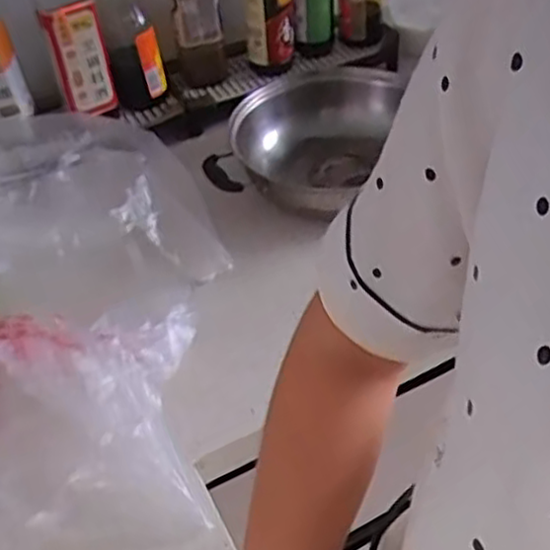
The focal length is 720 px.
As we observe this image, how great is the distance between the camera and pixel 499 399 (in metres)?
0.23

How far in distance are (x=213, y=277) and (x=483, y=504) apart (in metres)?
0.55

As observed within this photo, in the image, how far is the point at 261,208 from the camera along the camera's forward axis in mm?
868

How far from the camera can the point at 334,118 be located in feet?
3.01

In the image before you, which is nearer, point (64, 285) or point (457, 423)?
point (457, 423)

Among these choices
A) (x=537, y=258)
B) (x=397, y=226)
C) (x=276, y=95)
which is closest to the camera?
(x=537, y=258)

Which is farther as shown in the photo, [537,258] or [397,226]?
[397,226]

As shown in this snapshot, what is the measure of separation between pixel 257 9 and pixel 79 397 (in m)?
0.54

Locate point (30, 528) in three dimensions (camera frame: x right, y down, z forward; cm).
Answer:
(-18.6, 19.3, 57.6)

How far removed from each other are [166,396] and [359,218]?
0.38m

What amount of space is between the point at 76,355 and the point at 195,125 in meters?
0.42

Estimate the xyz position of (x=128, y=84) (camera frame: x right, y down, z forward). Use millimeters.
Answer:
(-193, -253, 959)

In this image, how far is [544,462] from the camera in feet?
0.69

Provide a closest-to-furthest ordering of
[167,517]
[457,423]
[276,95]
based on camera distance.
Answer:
1. [457,423]
2. [167,517]
3. [276,95]

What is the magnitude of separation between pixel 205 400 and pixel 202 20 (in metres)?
0.48

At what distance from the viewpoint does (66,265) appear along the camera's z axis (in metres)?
0.69

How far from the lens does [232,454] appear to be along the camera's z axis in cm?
65.9

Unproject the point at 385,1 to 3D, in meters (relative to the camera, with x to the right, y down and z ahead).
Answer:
(0.163, -0.403, 1.039)

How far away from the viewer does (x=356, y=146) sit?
0.91 metres

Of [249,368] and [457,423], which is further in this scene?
[249,368]

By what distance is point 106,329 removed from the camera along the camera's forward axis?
0.70 meters

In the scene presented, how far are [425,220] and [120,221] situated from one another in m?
0.47

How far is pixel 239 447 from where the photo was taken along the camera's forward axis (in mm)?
661
